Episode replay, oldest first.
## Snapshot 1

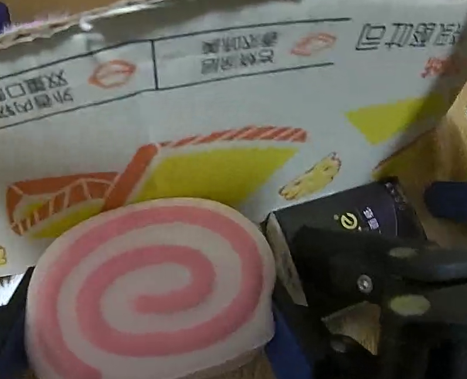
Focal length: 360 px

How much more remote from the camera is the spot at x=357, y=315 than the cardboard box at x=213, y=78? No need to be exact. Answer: 7 centimeters, approximately.
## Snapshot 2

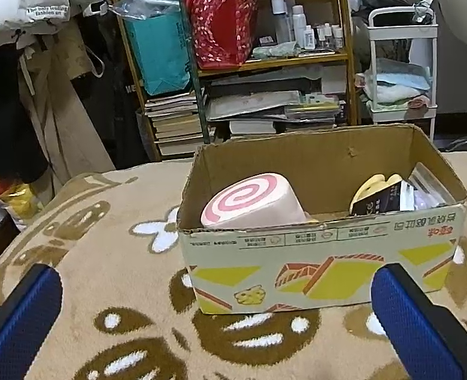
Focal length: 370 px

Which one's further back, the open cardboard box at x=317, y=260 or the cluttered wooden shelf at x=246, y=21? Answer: The cluttered wooden shelf lies farther out.
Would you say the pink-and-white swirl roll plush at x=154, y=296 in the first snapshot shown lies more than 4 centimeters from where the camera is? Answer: yes
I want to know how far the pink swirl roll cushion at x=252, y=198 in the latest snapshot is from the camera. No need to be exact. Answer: The pink swirl roll cushion at x=252, y=198 in the latest snapshot sits about 29 centimeters away.
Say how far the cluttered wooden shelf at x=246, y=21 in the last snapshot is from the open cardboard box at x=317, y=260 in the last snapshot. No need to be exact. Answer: It comes to 91 centimeters.
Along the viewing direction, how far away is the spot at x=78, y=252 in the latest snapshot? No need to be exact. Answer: I'd say 44 centimeters.
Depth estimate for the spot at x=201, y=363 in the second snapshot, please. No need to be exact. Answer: Estimated at 30 centimeters.
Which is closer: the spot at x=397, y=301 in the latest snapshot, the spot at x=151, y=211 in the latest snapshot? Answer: Should be the spot at x=397, y=301 in the latest snapshot.
